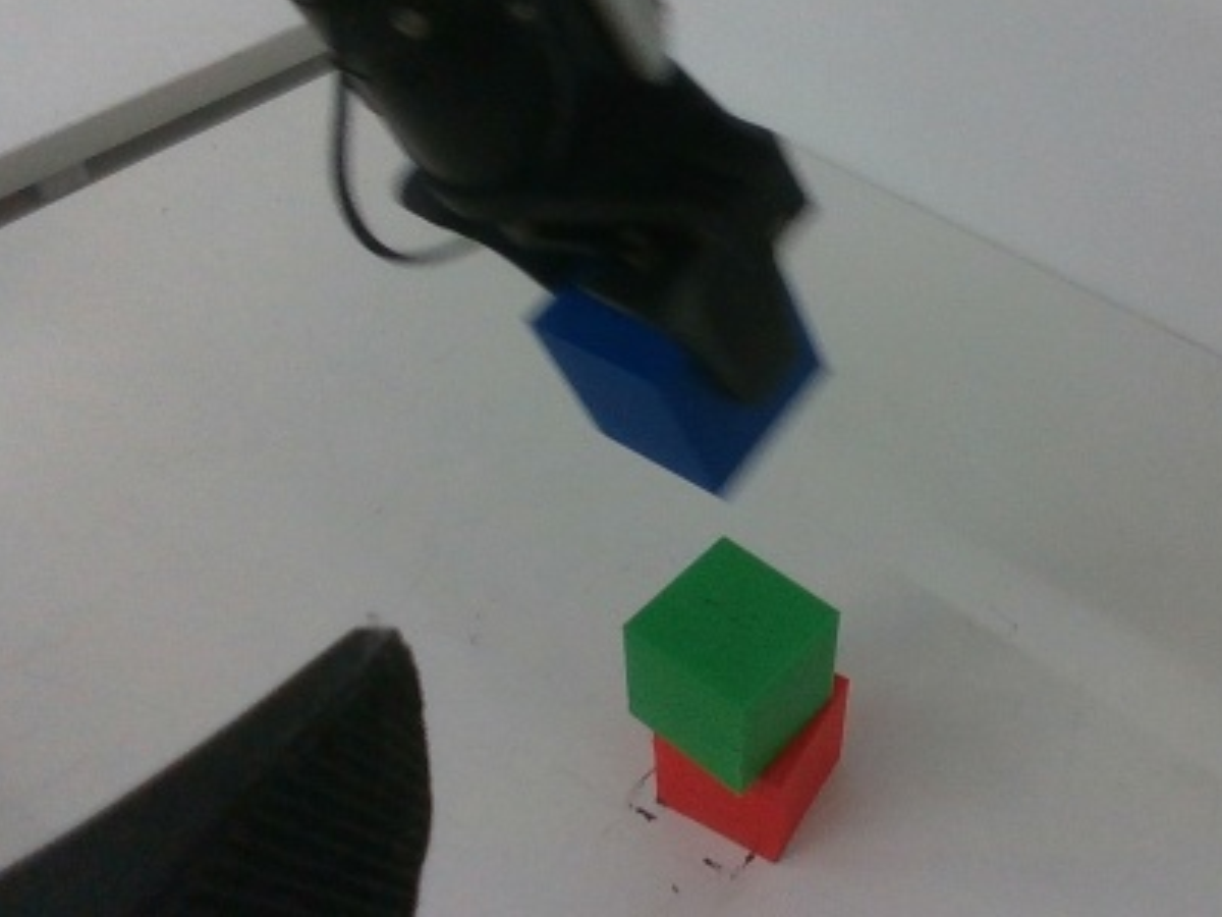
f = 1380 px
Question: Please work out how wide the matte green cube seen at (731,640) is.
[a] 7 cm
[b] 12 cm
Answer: a

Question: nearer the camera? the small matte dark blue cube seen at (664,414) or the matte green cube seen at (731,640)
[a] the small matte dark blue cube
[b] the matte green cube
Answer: a

